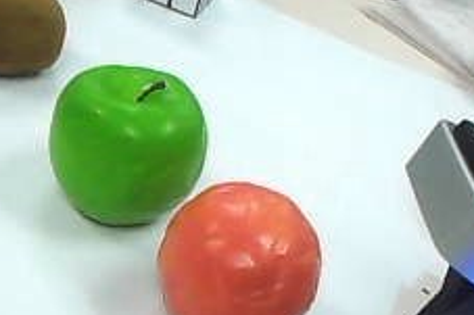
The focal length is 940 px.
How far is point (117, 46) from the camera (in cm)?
63.2
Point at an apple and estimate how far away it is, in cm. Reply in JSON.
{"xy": [128, 124], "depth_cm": 45.1}
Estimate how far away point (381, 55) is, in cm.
72.4
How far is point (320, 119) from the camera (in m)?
0.63
